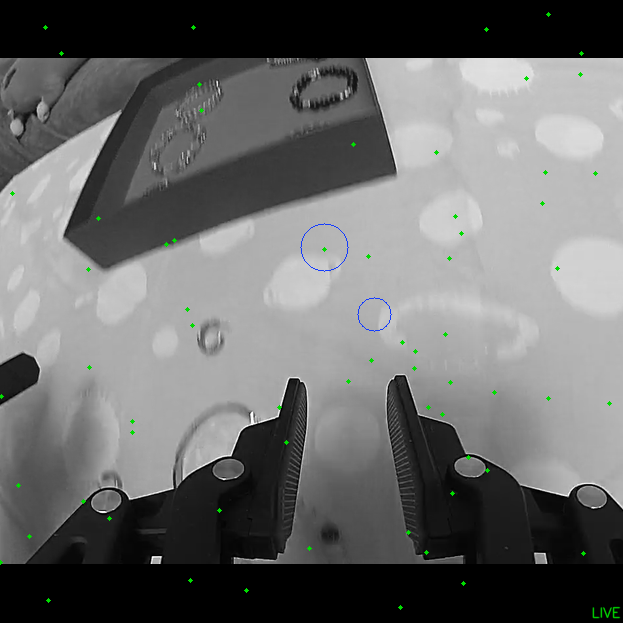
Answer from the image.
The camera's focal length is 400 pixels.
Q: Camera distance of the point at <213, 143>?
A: 32.6 centimeters
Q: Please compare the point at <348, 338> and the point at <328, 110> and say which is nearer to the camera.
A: the point at <348, 338>
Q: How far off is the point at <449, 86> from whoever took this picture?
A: 25.7 centimeters
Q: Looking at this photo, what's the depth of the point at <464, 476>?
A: 7.3 centimeters
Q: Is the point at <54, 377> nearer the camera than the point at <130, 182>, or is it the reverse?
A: the point at <54, 377>
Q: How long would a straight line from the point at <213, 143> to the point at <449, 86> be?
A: 20.2 centimeters
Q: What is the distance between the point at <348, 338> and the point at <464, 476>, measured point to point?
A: 12.3 centimeters
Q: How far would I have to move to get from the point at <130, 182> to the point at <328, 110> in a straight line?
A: 19.6 centimeters
